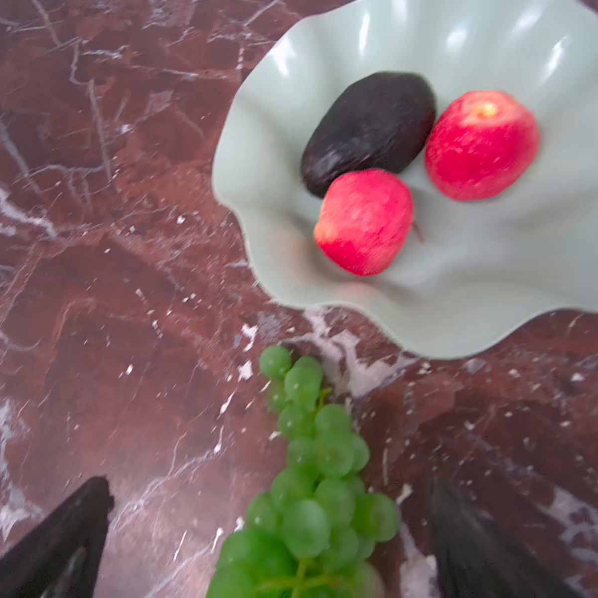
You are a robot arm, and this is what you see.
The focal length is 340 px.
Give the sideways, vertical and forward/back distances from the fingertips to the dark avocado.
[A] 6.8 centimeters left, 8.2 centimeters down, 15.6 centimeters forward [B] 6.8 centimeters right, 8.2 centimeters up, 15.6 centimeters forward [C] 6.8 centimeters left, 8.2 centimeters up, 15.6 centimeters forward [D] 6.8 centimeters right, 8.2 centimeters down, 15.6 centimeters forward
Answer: [B]
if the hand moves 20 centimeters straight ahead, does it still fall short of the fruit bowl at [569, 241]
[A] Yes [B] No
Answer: [B]
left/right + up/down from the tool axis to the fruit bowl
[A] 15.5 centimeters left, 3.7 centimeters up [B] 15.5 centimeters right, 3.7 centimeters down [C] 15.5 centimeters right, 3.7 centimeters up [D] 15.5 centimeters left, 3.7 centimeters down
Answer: [C]
